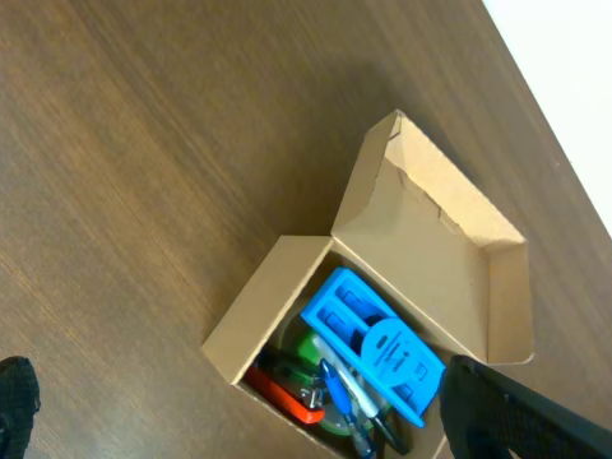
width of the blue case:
2.1 in
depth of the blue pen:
13.6 in
